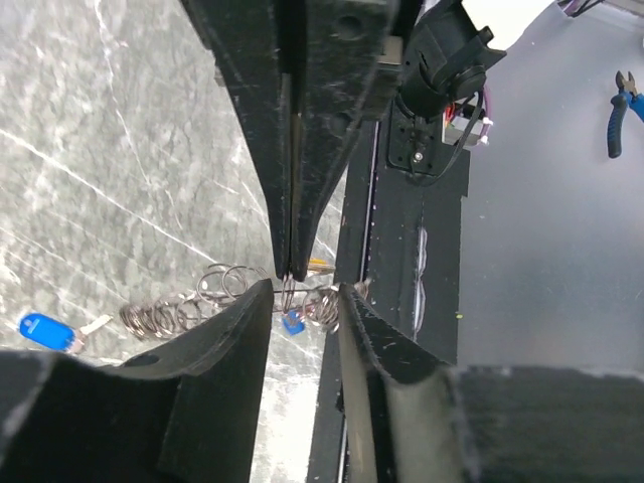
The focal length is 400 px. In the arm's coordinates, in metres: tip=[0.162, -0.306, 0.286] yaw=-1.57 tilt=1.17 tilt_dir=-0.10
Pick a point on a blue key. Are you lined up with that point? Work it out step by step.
Blue key: pixel (38, 327)
Spot straight below the gripper: (257, 330)
Error right in the image ≈ -0.200 m
Error up in the image ≈ -0.002 m
Image right, in the arm's axes = (cos(yaw), sin(yaw)) = (cos(-1.57), sin(-1.57)) = (0.001, -1.000)
Image up, in the arm's axes = (-sin(yaw), cos(yaw)) = (1.000, 0.001)
Move = error right × image right + error up × image up = -0.200 × (0.001, -1.000) + (-0.002) × (1.000, 0.001) = (-0.002, 0.200) m
New position = tip + move = (0.162, -0.306) + (-0.002, 0.200) = (0.160, -0.106) m
Length of the move = √((-0.002)² + 0.200²) = 0.200 m
Lined up (within 0.02 m)? 0.200 ≥ 0.02, so no
